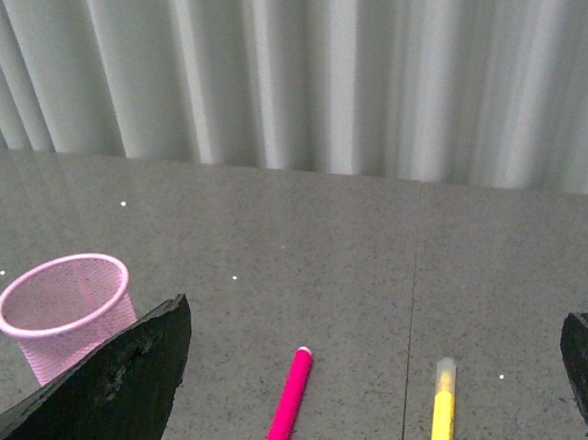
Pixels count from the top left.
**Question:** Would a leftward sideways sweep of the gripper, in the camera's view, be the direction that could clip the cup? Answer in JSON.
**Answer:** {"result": "yes"}

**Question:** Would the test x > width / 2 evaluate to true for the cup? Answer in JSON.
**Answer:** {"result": "no"}

